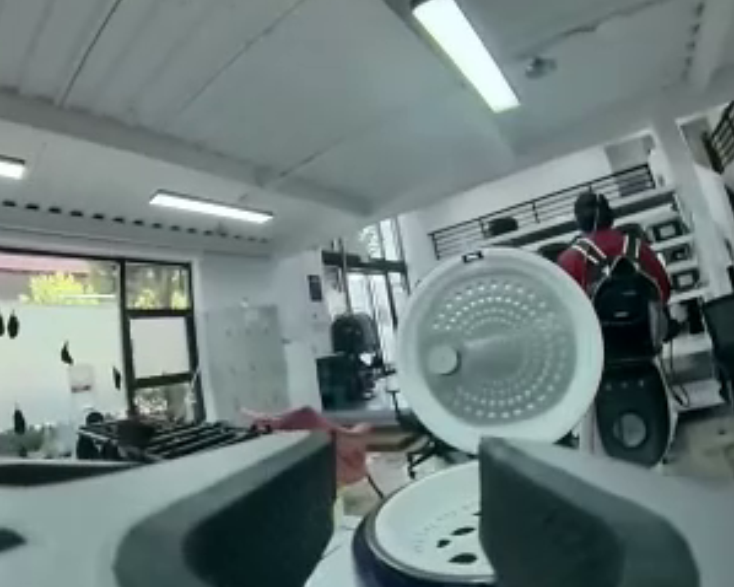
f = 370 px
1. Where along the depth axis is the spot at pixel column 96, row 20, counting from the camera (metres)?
1.39 metres
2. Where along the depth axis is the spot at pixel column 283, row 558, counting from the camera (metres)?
0.08 metres
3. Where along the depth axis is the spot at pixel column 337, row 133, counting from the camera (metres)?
2.87 metres
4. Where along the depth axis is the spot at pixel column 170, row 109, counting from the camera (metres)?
2.23 metres
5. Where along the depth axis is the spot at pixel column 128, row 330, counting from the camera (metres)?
3.92 metres
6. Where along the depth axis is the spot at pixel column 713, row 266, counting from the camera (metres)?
2.25 metres
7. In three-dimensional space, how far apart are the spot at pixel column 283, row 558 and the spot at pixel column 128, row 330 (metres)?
4.70 metres
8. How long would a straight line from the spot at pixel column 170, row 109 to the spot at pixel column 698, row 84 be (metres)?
4.43 metres
